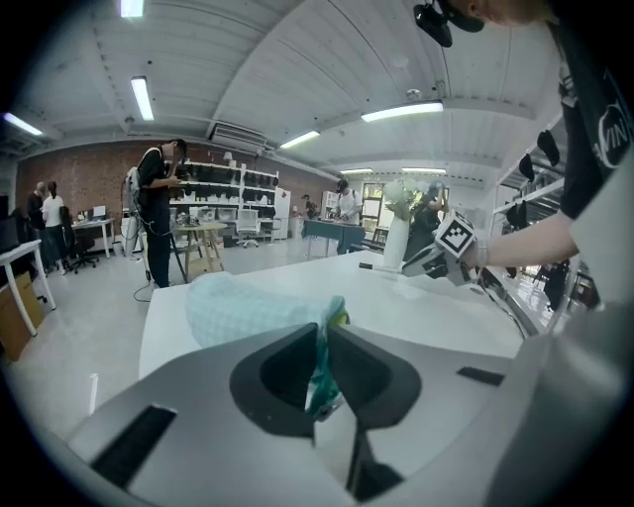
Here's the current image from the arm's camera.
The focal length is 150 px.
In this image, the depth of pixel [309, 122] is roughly 261 cm.
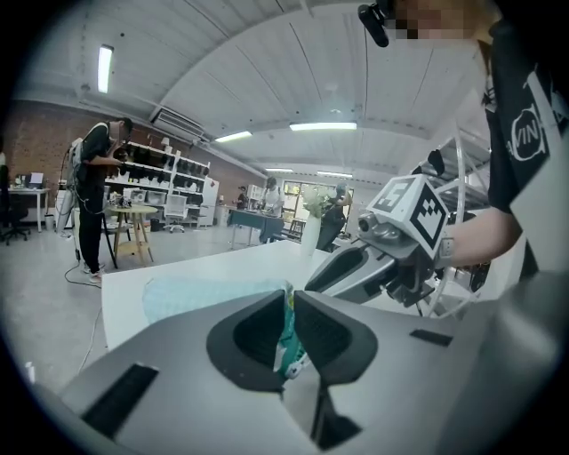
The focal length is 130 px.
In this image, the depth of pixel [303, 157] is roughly 437 cm.
